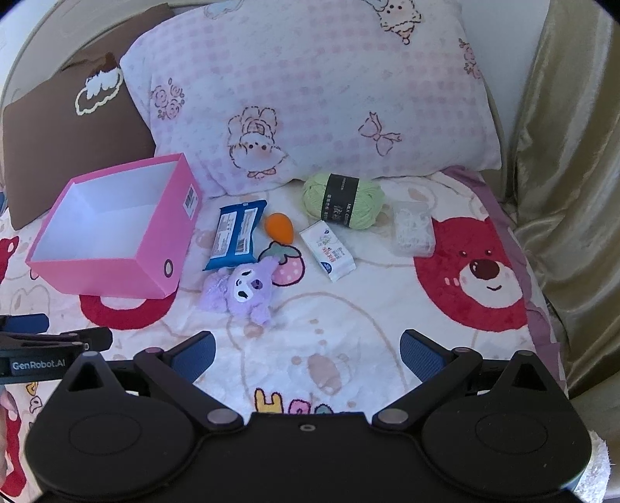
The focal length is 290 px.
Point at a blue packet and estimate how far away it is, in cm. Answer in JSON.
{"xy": [233, 245], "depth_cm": 40.9}
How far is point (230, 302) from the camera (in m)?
0.364
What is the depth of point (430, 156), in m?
0.447
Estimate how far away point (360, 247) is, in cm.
41.6
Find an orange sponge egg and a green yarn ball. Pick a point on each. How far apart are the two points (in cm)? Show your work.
Orange sponge egg: at (278, 226), depth ≈ 41.3 cm
Green yarn ball: at (369, 196), depth ≈ 39.4 cm
Offset across the image ≈ 13.5 cm
Depth offset = 41.3 − 39.4 = 1.9 cm
Total distance = √(offset across the image² + depth offset²) = √(13.5² + 1.9²) = 13.6 cm
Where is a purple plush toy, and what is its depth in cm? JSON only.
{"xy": [242, 292], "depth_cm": 36.1}
